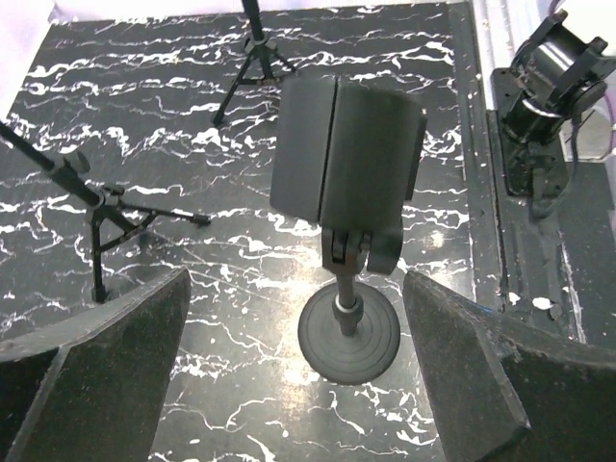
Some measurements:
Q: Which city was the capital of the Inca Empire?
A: Cusco
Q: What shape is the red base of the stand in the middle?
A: It's round, but black, not red.
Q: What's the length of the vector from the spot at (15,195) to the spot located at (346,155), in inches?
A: 24.3
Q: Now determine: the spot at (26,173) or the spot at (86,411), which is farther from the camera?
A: spot at (26,173)
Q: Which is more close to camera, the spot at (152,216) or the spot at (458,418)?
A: spot at (458,418)
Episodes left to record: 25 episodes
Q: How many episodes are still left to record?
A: There are 25 episodes left to record.
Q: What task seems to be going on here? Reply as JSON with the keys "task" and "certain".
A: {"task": "possibly reaching toward the boxy dark object on a stand", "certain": false}
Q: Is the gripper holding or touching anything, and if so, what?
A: Nothing that can be seen.
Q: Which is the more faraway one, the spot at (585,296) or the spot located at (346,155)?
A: spot at (585,296)
